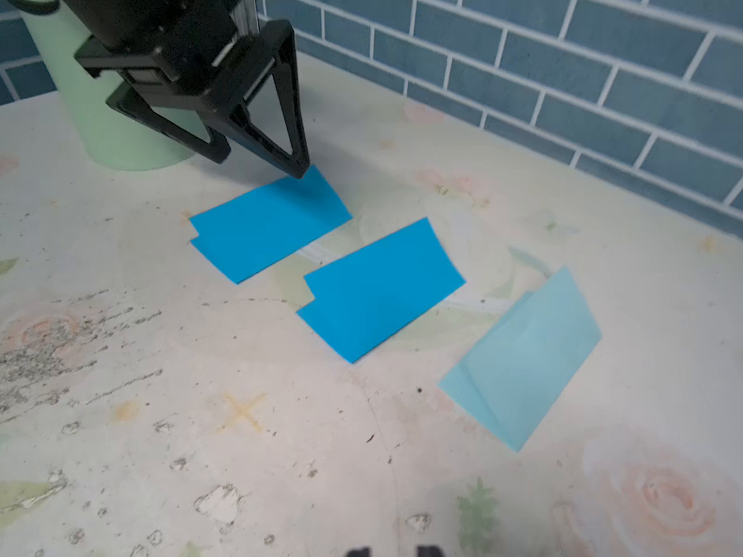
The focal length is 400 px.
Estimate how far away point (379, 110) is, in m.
0.488
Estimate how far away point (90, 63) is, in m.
0.231
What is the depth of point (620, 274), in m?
0.338
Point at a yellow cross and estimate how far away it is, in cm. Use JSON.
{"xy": [242, 408], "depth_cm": 23.1}
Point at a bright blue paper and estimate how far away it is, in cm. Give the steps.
Pixel: (254, 230)
Endpoints: (204, 255), (331, 186)
Span in pixels = sqrt((331 - 204)^2 + (255 - 186)^2) = 145 px
True span ≈ 12.4 cm
Depth = focal length * true span / span in pixels = 400 * 12.4 / 145 = 34.2 cm
